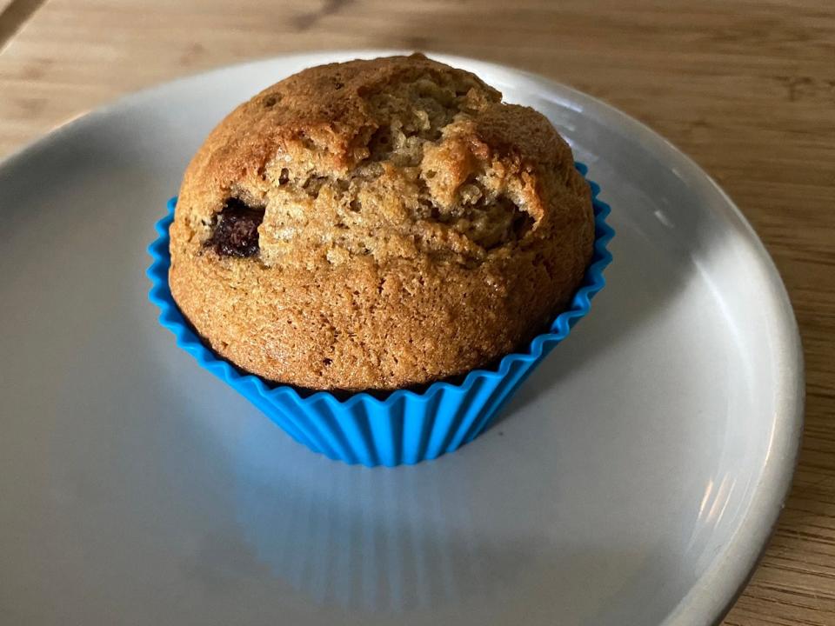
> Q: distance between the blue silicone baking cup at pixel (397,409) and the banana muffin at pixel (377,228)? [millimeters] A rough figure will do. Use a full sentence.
The 3D distance between the blue silicone baking cup at pixel (397,409) and the banana muffin at pixel (377,228) comes to 27 millimetres.
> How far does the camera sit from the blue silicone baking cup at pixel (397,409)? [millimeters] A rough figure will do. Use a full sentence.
The blue silicone baking cup at pixel (397,409) sits 158 millimetres from the camera.
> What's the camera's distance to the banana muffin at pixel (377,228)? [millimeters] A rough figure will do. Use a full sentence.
From the viewpoint of this photo, the banana muffin at pixel (377,228) is 151 millimetres away.
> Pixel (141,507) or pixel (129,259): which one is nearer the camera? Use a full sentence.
Between pixel (141,507) and pixel (129,259), the one that comes first in depth is pixel (141,507).
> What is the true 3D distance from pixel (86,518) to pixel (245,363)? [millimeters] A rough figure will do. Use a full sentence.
The distance from pixel (86,518) to pixel (245,363) is 36 millimetres.
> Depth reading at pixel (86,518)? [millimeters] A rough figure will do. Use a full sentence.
The camera sees pixel (86,518) at a depth of 165 millimetres.
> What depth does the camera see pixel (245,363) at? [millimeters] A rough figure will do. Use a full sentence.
Along the camera's viewing axis, pixel (245,363) is 157 millimetres out.
